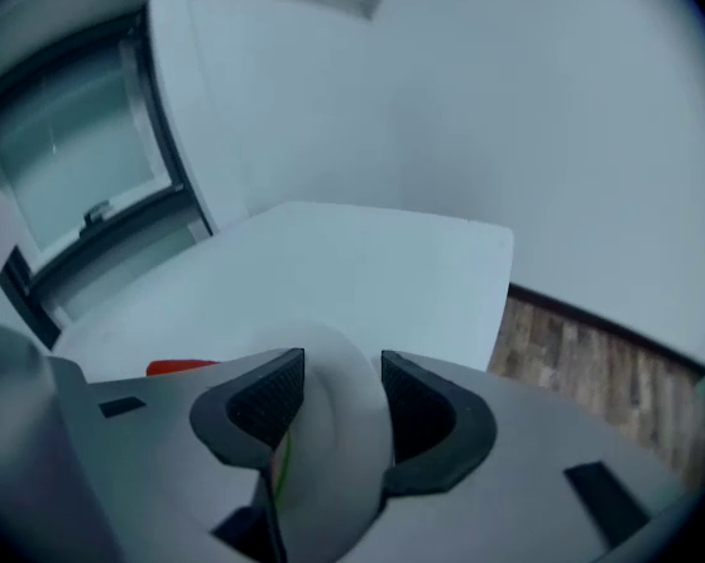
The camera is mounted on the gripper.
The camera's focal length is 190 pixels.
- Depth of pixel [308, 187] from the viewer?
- Looks like 62.7 cm.
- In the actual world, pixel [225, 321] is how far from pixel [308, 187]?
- Close to 59.4 cm.
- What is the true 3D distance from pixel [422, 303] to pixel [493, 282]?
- Best guess: 7.5 cm.
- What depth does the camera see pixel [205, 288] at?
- Close to 23.4 cm.
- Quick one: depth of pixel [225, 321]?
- Pixel [225, 321] sits about 17.6 cm away.
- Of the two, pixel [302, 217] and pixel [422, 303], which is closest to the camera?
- That's pixel [422, 303].
